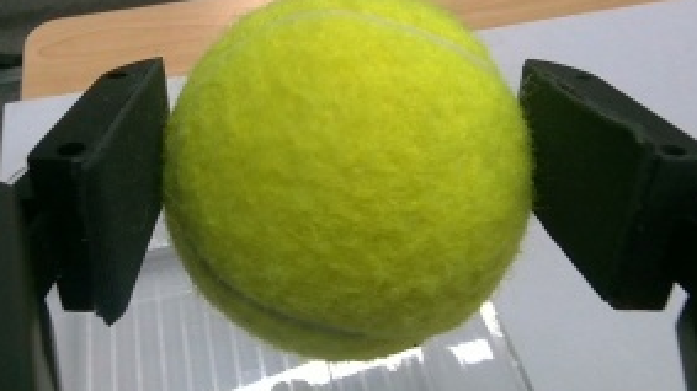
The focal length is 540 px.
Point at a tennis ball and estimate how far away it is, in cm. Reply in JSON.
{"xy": [348, 165], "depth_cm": 8.4}
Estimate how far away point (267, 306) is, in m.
0.09
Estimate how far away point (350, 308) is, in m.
0.09
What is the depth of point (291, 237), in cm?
8.6
